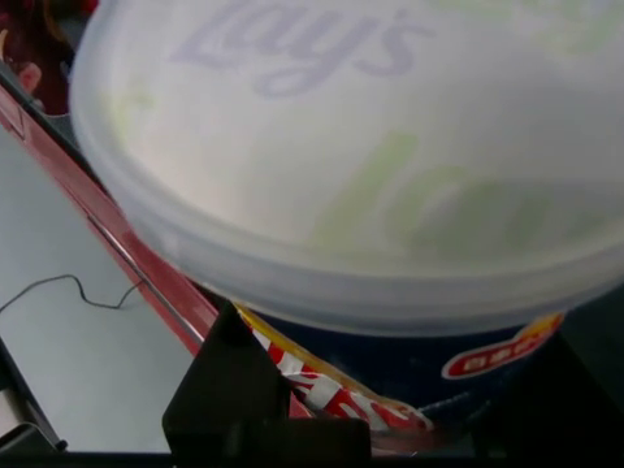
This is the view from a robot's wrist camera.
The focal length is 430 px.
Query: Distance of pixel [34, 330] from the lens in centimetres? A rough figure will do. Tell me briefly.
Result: Around 141 centimetres.
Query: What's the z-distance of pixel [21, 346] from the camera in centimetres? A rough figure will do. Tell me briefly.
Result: Around 139 centimetres.
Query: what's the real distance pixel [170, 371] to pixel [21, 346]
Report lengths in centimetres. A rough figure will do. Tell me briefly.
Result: I'd say 56 centimetres.
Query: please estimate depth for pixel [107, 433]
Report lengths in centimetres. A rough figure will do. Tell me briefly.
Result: Maybe 117 centimetres.
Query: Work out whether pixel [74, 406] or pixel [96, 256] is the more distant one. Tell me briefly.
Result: The farther one is pixel [96, 256].
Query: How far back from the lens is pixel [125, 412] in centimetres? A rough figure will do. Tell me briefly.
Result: I'd say 118 centimetres.
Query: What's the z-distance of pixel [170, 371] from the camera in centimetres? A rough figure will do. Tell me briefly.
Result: It's roughly 121 centimetres from the lens.
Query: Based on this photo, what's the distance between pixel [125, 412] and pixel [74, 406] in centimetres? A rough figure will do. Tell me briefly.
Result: Around 17 centimetres, point to point.
